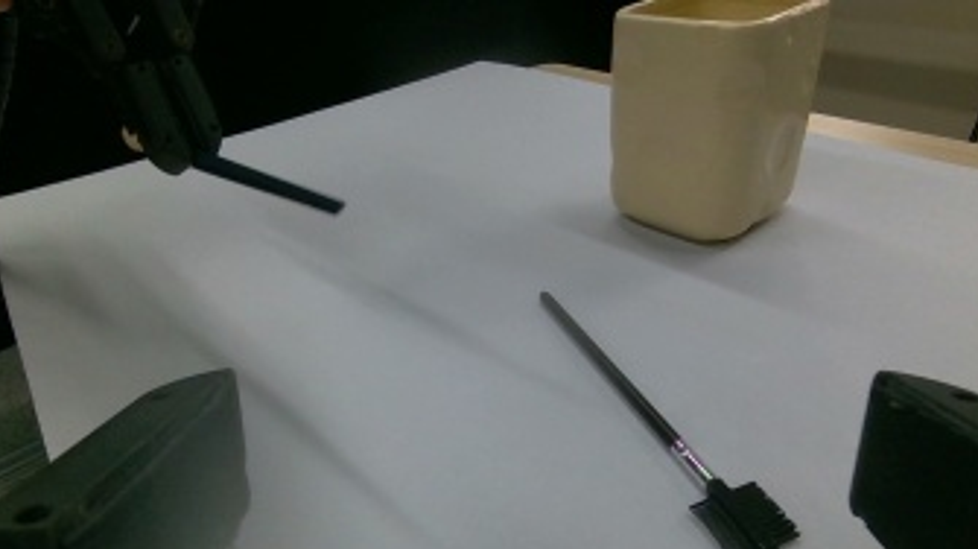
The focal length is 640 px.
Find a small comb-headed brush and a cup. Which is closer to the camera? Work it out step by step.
Small comb-headed brush: pixel (751, 527), depth ≈ 19.5 cm
Cup: pixel (716, 59), depth ≈ 27.9 cm
Depths: 19.5 < 27.9
Closer to the camera: small comb-headed brush
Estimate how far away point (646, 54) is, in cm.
30.3
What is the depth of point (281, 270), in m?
0.362
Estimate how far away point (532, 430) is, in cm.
24.3
